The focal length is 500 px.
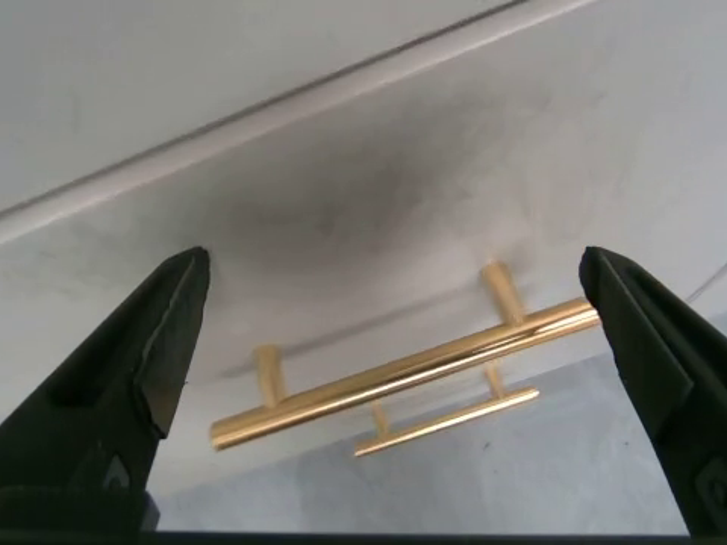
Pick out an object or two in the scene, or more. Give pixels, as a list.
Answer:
- slim brass bar handle (402, 379)

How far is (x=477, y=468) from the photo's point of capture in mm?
574

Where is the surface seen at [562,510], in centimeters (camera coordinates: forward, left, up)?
(53.7, -21.8, -26.2)

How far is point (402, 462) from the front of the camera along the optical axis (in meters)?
0.60

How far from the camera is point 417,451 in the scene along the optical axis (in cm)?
59.8

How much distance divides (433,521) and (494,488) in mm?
79

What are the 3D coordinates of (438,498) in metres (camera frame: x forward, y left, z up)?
(0.572, -0.087, -0.264)

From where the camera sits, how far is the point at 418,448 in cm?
59.8

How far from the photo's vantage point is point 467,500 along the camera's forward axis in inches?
22.21

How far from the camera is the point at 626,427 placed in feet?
1.80

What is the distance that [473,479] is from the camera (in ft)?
1.87

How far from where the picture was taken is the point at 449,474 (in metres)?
0.58
